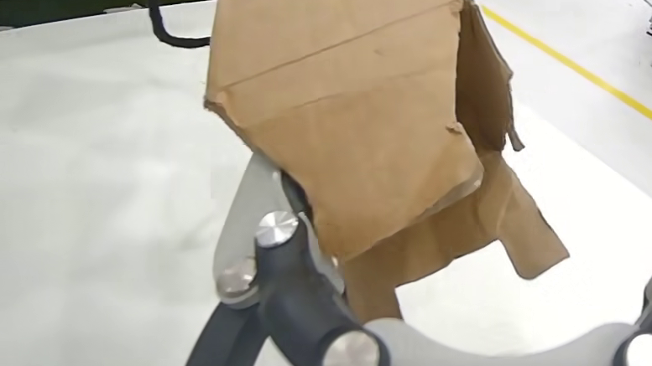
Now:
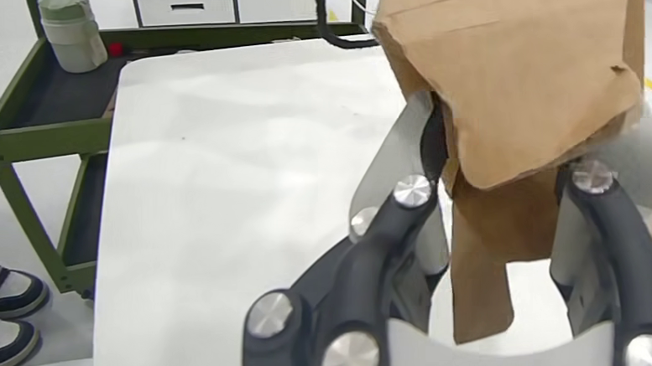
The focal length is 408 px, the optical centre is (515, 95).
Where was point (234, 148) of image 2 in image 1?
[75, 141]
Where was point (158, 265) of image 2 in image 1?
[10, 276]
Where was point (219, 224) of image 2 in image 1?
[72, 226]
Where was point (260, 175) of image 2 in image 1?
[112, 168]
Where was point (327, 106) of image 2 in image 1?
[183, 85]
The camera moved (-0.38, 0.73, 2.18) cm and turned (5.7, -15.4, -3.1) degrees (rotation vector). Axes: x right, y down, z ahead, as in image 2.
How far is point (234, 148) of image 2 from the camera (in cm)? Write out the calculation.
In image 1: (75, 141)
Lens distortion: too large to triangulate
Depth by eye ~ 45.0 cm
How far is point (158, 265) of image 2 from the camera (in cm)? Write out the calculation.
In image 1: (10, 276)
Lens distortion: too large to triangulate
Depth by eye ~ 32.8 cm
